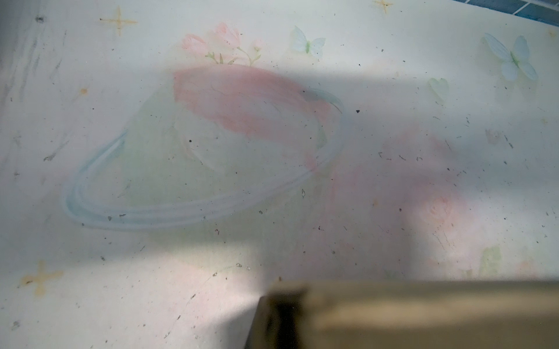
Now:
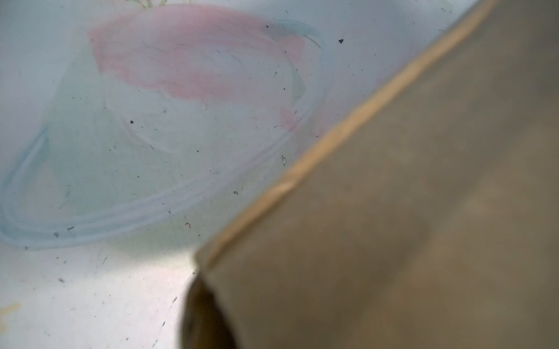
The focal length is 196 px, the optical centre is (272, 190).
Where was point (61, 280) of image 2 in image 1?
[103, 258]
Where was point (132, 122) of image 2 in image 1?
[190, 141]
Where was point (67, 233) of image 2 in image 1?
[119, 219]
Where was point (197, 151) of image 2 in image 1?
[236, 173]
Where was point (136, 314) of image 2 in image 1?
[157, 303]
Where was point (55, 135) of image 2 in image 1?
[131, 140]
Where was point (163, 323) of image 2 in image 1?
[179, 316]
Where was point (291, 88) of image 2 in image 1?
[315, 138]
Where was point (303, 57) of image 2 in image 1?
[328, 117]
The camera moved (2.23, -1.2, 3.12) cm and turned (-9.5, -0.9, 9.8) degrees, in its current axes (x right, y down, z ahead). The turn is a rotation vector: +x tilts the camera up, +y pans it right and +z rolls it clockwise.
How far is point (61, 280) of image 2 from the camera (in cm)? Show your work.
In image 1: (103, 258)
Lens distortion: small, but non-square pixels can throw off triangulation
Depth ≈ 13.7 cm
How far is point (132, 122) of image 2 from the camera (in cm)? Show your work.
In image 1: (190, 141)
Lens distortion: small
Corrected for the turn = (190, 141) rotated by (9.5, 0.9, -9.8) degrees = (179, 121)
Disparity in x = 179 - 132 = 47 px
Pixels from centre = 179 - 272 = -93 px
Depth = (focal length · move right - pixels from centre · move ahead) / disparity = (196 · 2.23 - (-93) · 3.12) / 47 = (437.08 - (-290.16)) / 47 = 727.24 / 47 = 15.5 cm
